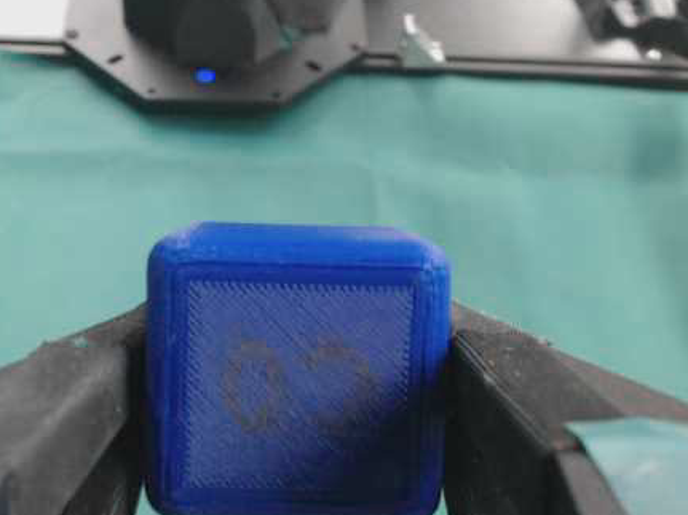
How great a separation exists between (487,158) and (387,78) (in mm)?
93

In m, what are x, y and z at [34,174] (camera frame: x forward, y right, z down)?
(0.604, -0.187, -0.050)

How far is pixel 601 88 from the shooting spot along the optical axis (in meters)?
0.711

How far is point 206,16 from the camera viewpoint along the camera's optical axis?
2.078ft

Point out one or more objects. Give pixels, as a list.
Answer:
- block [297, 372]

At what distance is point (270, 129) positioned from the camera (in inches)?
25.58

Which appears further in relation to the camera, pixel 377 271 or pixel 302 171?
pixel 302 171

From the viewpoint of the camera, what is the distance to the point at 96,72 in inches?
25.77

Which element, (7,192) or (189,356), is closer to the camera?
(189,356)

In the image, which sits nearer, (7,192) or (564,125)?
(7,192)

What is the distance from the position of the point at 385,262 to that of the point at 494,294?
0.454m

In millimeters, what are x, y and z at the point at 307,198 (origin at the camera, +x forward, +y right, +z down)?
(615, -22, -36)

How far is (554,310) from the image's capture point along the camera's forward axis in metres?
0.578

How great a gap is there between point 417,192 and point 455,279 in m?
0.071

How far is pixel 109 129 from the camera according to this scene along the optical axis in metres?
0.635

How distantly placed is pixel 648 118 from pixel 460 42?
14.2 centimetres

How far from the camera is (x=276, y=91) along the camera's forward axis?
64.9 centimetres

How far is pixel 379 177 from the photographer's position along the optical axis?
63.3 cm
